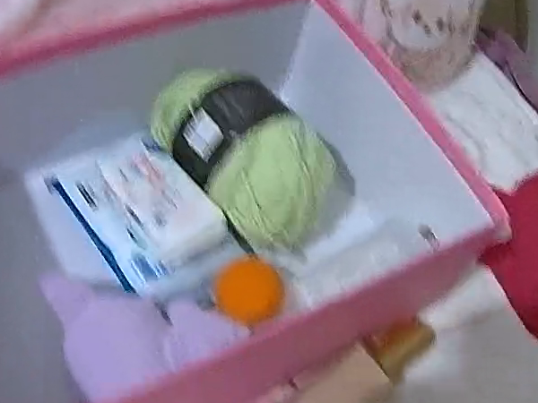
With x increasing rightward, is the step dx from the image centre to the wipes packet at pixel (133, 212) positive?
no
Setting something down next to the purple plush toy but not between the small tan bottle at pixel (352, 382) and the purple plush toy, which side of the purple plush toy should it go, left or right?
left
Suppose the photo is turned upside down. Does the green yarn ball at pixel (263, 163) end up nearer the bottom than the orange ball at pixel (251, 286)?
yes
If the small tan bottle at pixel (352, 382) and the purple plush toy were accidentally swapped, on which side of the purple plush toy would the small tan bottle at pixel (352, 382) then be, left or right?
left
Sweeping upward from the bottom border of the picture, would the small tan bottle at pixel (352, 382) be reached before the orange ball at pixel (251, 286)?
yes
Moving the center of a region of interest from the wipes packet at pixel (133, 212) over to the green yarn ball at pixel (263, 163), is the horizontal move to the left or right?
right
